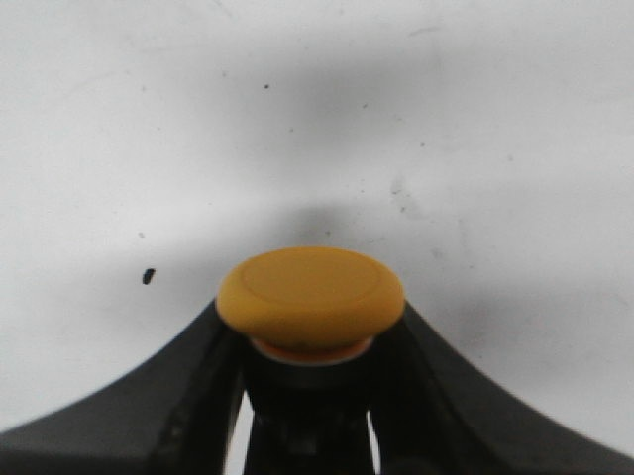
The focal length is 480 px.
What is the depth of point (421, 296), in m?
0.162
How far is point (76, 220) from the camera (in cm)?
15.5
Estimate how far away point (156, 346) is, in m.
0.163
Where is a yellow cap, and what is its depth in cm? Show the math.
Location: (310, 297)
Opposite edges: (217, 299), (404, 299)
Apparent span = 404 - 217 = 187 px
True span ≈ 3.9 cm
Depth = focal length × true span / apparent span = 480 × 3.9 / 187 = 10.0 cm
